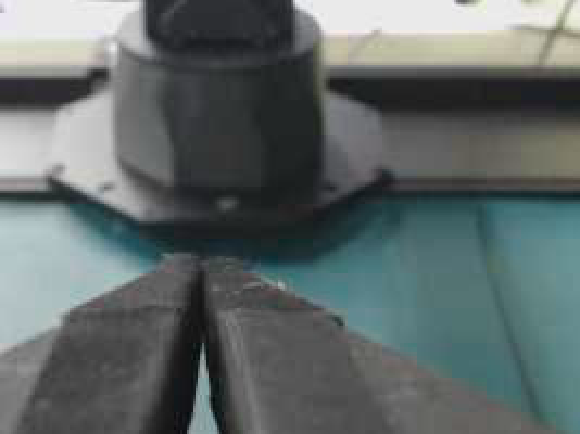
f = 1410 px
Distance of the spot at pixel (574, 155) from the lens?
Its depth is about 717 mm.
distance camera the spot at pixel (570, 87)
Maybe 771 mm.
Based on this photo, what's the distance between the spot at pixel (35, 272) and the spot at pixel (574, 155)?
The distance is about 281 mm.
